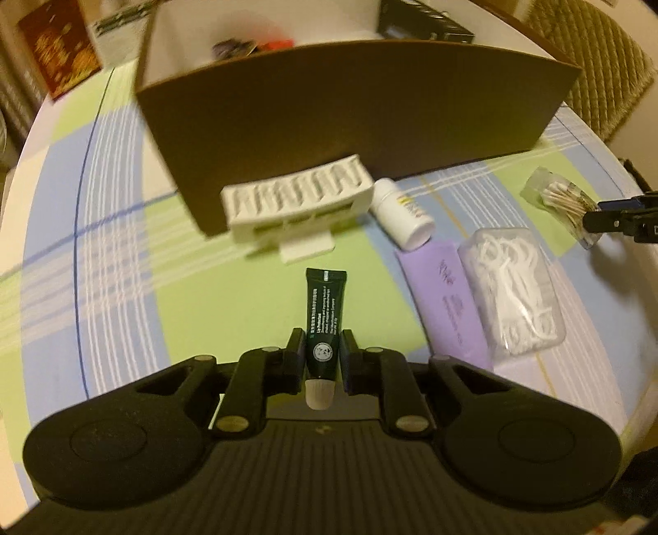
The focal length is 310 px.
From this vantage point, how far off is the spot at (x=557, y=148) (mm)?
272
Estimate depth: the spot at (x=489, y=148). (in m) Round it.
0.23
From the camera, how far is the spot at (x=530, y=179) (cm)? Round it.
24
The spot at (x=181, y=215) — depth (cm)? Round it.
21
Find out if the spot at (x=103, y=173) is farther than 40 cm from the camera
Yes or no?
No.
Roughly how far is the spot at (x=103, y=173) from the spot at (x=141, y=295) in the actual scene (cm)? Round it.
14
